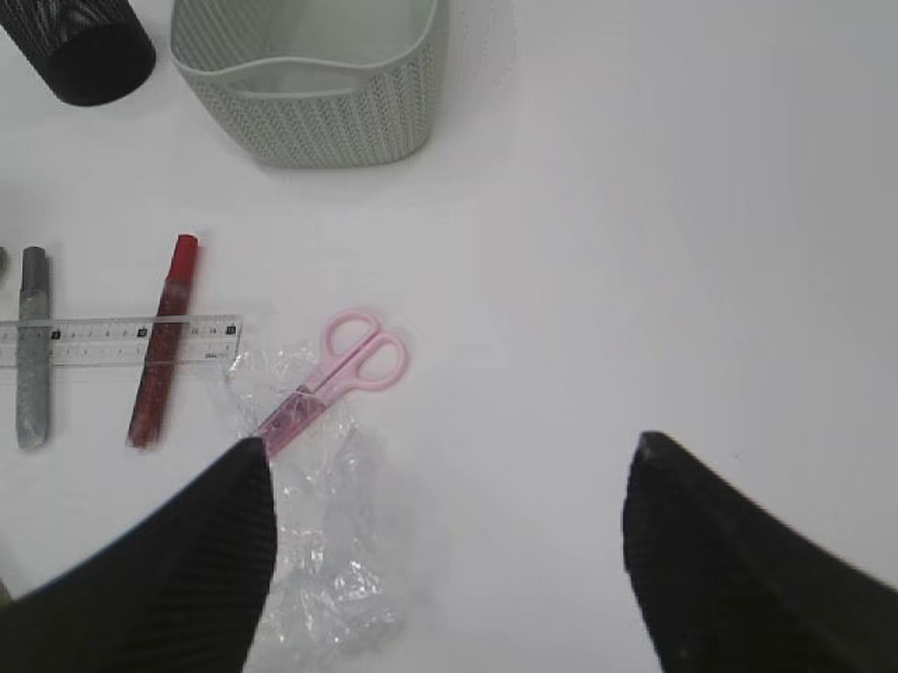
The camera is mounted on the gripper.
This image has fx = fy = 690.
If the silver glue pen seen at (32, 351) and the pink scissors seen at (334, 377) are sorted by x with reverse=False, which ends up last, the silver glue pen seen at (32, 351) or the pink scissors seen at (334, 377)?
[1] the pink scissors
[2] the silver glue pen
1
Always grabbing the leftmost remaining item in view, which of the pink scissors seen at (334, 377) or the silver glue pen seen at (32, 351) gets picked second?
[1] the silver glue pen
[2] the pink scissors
2
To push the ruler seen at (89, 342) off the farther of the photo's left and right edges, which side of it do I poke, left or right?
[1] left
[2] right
1
